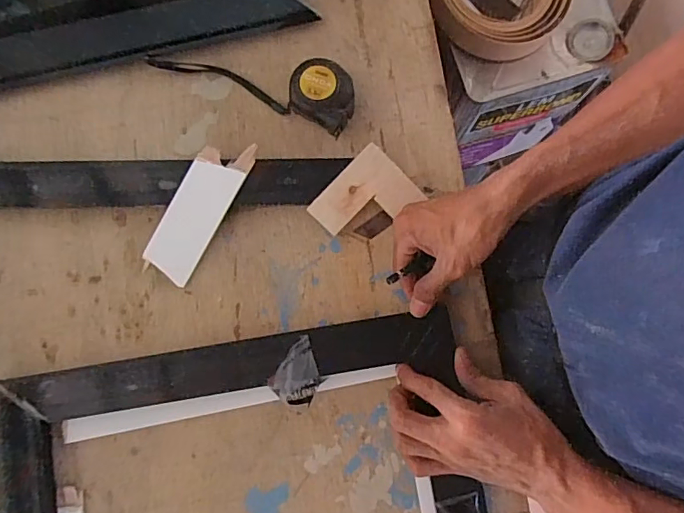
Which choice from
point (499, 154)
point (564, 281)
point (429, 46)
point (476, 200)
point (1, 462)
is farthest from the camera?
point (499, 154)

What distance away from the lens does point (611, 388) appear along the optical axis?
1.120 ft

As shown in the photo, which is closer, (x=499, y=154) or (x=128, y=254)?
(x=128, y=254)

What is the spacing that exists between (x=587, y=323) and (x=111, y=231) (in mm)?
438

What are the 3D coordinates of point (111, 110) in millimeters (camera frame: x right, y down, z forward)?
(-237, -150, 519)

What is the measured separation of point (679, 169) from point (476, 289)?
0.713 feet

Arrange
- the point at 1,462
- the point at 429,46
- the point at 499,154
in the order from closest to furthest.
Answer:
the point at 1,462, the point at 429,46, the point at 499,154

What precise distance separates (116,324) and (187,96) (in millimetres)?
242

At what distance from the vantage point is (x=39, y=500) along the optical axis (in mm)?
455

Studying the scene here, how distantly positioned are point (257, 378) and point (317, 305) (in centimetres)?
8.8

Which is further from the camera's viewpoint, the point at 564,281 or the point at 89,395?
the point at 89,395

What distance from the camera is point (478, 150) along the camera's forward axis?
34.88 inches

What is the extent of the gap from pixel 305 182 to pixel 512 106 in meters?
0.383

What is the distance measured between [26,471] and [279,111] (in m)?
0.410

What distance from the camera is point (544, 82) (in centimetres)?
65.7

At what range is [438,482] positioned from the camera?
43.7 centimetres

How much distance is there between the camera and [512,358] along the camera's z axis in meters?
0.454

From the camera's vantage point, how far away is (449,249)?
1.336 ft

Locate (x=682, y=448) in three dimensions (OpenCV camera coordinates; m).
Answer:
(0.207, 0.117, 0.291)

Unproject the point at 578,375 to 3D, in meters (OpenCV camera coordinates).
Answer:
(0.180, 0.090, 0.367)

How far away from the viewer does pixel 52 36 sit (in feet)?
1.618

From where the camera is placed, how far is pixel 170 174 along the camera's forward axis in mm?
487

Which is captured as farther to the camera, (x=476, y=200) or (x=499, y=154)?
(x=499, y=154)
